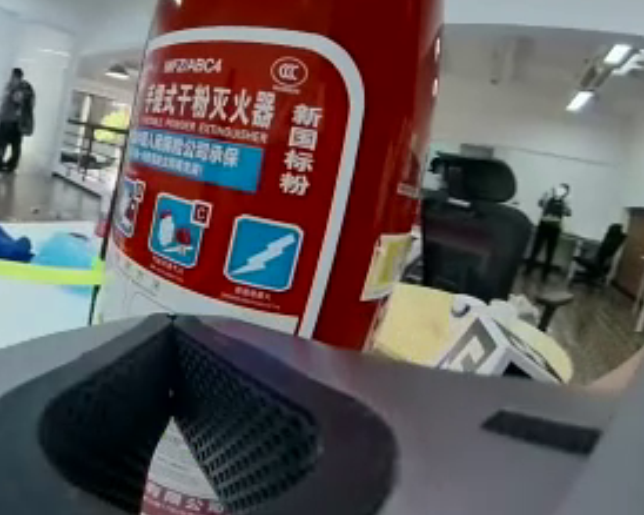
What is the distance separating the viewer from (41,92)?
3372mm

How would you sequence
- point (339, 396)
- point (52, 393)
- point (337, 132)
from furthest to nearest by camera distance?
point (337, 132) > point (339, 396) > point (52, 393)

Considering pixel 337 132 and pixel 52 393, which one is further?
pixel 337 132

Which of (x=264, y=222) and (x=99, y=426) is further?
(x=264, y=222)

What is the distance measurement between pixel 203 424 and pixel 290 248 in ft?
0.189

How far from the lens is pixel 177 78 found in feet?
0.323

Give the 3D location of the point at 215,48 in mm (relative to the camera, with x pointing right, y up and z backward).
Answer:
(-29, 63, -93)

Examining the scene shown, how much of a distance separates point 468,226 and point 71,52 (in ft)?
17.350

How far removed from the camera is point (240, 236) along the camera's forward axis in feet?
0.349

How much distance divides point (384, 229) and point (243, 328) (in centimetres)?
5.4

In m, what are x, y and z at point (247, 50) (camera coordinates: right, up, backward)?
(-0.018, 0.060, -0.093)

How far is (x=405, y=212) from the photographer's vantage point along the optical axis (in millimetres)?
130

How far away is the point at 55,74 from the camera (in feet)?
11.400

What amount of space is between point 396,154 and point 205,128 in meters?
0.061

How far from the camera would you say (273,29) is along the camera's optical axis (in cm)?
9.2

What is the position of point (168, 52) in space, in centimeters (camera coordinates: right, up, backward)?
(-4.9, 6.9, -10.0)

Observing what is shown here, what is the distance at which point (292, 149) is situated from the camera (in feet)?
0.332

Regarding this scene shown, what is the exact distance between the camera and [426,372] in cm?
9.2

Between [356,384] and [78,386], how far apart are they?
0.059 meters

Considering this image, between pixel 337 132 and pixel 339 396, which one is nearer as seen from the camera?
pixel 339 396

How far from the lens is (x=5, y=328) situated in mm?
328

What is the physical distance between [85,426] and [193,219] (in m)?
0.065

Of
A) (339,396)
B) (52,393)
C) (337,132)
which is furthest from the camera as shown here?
(337,132)
